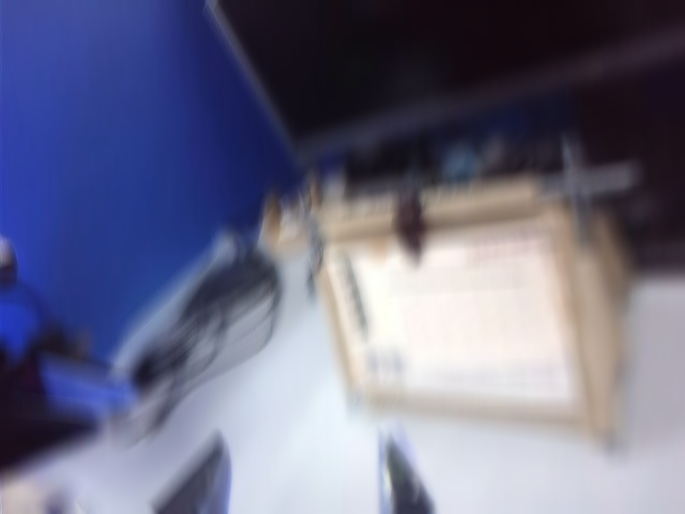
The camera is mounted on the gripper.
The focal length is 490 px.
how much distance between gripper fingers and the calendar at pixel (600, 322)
About 23 cm.
